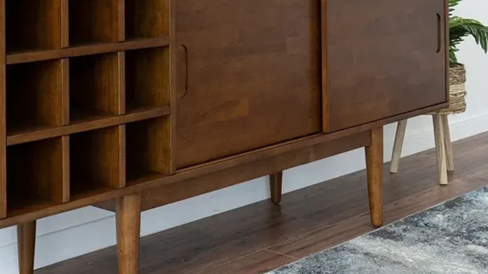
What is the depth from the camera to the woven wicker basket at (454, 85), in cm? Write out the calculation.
Edges: (461, 63), (446, 115)
Physical span parallel to the image plane ≈ 18.7 cm
Span in the image = √((461 - 446)² + (115 - 63)²) = 54 px
Focal length ≈ 920 px
Depth = focal length × physical span / span in the image = 920 × 18.7 / 54 = 318.6 cm
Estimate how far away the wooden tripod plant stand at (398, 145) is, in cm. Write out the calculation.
Edges: (440, 113), (441, 185)
Physical span parallel to the image plane ≈ 25.2 cm
Span in the image = √((441 - 440)² + (185 - 113)²) = 72 px
Depth = focal length × physical span / span in the image = 920 × 25.2 / 72 = 322.0 cm
